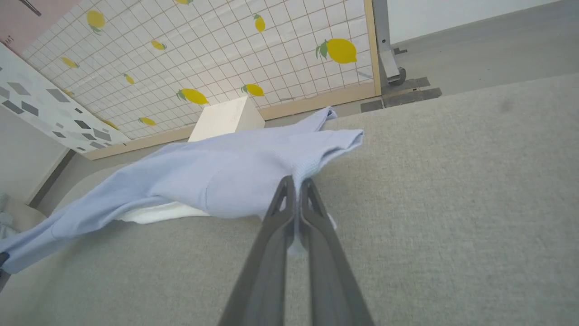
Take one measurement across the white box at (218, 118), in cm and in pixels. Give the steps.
Real size ~ 25.0 cm
Opposite edges: (196, 123), (258, 111)
Size in the image = sqrt((258 - 196)**2 + (123 - 111)**2) = 63 px
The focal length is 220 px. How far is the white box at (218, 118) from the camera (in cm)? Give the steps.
Depth = focal length * real size / size in the image = 220 * 25.0 / 63 = 87.3 cm
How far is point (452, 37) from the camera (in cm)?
76.2
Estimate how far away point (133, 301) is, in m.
0.24
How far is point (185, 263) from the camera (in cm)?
24.0
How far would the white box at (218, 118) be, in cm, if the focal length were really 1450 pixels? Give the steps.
Depth = focal length * real size / size in the image = 1450 * 25.0 / 63 = 575.4 cm
